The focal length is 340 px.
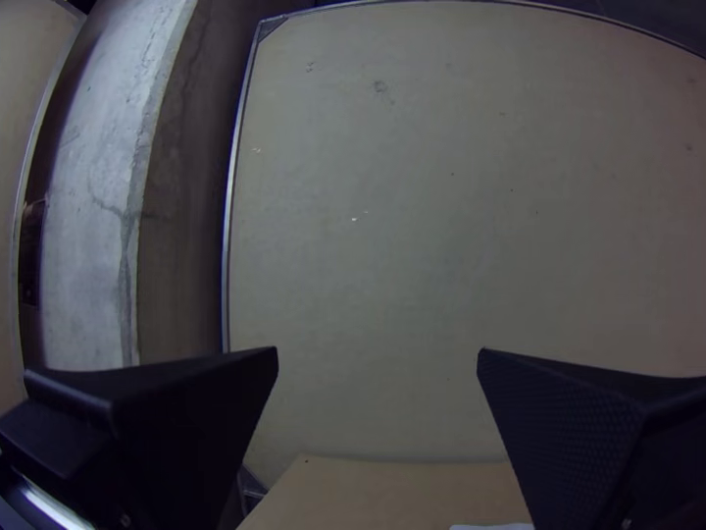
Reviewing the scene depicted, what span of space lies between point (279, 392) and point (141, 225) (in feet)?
1.368

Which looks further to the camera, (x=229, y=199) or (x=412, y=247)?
(x=229, y=199)

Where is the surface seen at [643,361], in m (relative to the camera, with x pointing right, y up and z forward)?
(0.593, -0.200, 0.484)

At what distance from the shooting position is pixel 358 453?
603 mm

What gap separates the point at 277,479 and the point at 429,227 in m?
0.632

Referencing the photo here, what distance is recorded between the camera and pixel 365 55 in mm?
666

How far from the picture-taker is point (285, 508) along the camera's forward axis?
0.406 m

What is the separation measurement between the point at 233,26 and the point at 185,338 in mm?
775

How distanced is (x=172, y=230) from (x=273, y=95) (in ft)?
1.248

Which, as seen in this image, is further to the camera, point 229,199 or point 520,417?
point 229,199

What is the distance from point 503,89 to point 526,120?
84 mm

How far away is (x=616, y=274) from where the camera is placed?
519 millimetres

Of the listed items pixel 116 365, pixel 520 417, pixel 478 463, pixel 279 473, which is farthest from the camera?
pixel 279 473

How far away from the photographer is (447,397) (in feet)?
1.895

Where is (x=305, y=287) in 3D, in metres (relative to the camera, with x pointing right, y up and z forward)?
(-0.092, -0.042, 0.649)

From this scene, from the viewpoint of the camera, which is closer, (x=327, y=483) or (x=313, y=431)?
(x=327, y=483)

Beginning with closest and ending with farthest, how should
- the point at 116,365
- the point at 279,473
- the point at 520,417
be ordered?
the point at 520,417, the point at 116,365, the point at 279,473

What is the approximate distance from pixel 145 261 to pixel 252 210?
0.253 metres

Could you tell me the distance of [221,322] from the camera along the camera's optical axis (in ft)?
2.224

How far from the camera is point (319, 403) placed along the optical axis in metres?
0.627

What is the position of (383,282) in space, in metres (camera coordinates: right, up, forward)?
(0.056, -0.031, 0.619)

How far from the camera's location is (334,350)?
0.629 metres

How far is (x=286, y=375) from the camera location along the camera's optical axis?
0.645m
